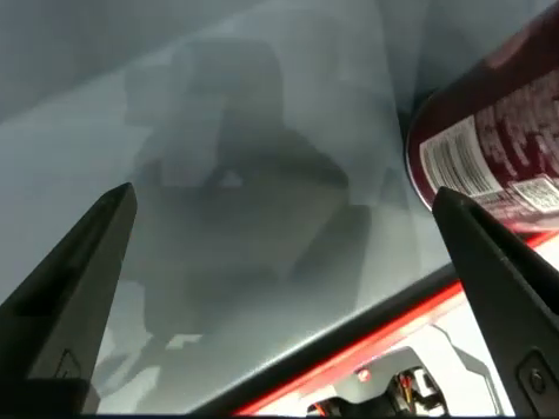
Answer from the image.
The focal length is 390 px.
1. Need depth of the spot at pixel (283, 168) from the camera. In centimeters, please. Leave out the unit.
15.3
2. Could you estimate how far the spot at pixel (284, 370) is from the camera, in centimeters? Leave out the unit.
14.6
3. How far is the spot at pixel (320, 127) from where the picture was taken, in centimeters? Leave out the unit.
15.6
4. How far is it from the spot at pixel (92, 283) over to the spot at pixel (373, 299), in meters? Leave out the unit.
0.102
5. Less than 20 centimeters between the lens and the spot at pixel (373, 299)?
Yes.
